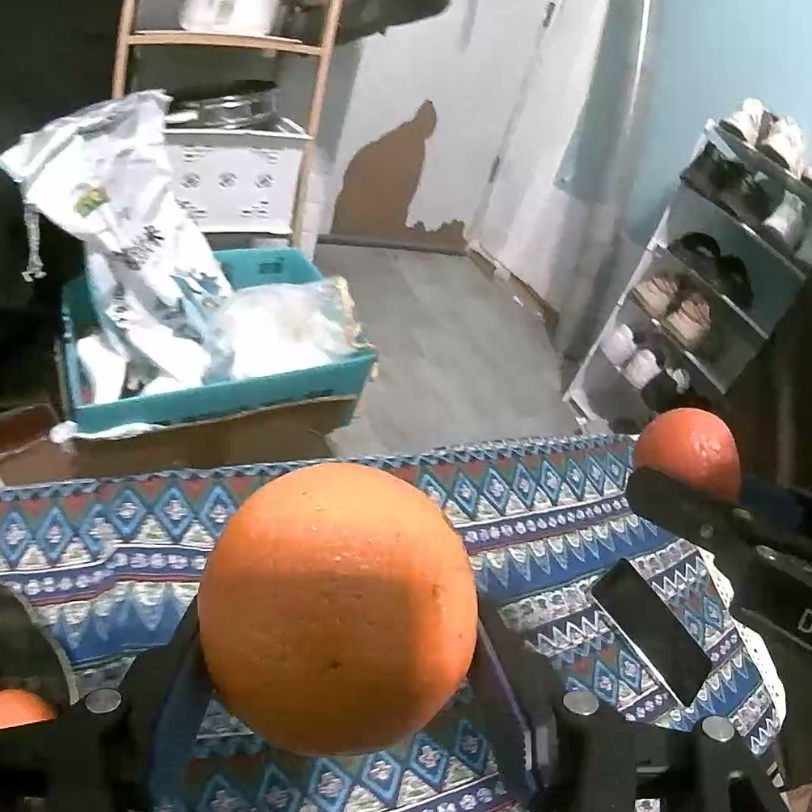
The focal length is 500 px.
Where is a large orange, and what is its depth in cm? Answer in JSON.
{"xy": [335, 592], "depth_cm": 8.2}
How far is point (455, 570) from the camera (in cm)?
9.2
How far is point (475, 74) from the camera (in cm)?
122.2
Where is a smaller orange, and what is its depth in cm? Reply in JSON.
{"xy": [7, 708], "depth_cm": 21.2}
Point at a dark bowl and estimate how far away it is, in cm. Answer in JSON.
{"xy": [29, 661], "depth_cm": 26.5}
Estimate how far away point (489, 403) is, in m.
1.21
